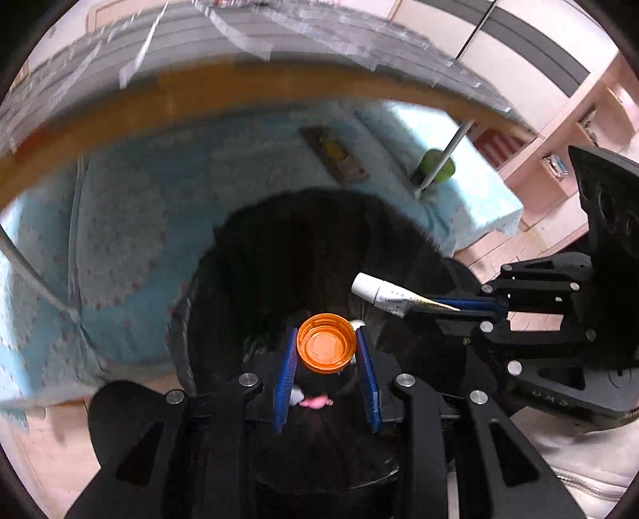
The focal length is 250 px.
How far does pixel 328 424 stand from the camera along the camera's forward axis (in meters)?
0.210

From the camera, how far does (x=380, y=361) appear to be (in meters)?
0.091

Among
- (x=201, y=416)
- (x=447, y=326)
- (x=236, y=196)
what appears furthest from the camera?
(x=236, y=196)

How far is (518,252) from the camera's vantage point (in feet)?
4.224

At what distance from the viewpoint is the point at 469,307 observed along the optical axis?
0.381ft

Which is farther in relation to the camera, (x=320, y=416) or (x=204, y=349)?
(x=320, y=416)

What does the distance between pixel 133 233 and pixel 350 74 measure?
0.344 metres

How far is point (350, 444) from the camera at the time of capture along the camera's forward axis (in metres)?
0.174

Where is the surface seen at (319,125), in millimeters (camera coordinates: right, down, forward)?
(-12, -313, 456)

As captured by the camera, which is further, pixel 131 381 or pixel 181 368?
pixel 131 381

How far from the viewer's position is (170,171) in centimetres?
30.9

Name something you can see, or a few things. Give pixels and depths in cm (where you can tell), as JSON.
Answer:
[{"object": "light blue mat", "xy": [131, 239], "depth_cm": 26.5}, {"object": "tube", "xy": [383, 295], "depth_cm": 14.8}, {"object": "orange bottle cap", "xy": [327, 348], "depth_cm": 12.4}, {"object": "open black trash bin", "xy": [279, 255]}]

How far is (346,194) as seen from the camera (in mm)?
208

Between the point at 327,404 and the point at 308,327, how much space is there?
17.3cm

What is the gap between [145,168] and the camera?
294 mm

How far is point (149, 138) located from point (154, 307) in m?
0.303

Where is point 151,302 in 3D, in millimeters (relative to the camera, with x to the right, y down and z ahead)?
(-220, 38, 251)

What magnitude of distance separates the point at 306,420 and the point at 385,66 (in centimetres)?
28.7
